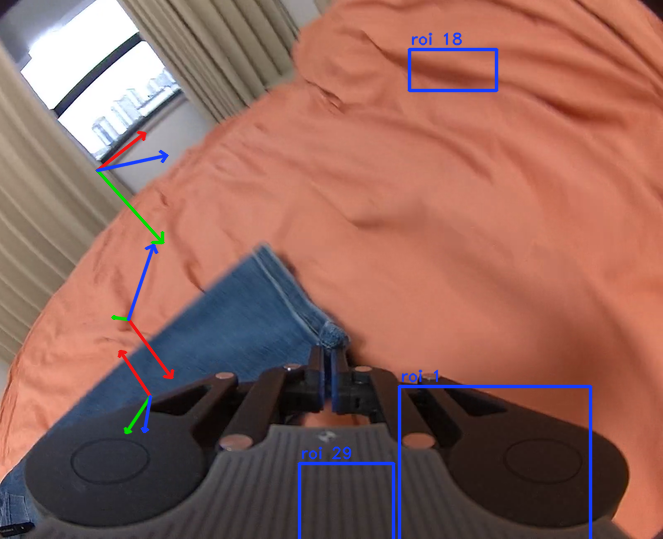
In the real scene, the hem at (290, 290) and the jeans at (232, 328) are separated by 52mm, point to point.
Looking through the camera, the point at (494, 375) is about 124mm away.
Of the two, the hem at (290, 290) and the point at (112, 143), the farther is the point at (112, 143).
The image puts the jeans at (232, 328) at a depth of 215mm.
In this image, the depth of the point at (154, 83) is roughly 1093mm.
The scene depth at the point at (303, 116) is 375mm.
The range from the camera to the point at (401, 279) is 178mm.
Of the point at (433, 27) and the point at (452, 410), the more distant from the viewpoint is the point at (433, 27).
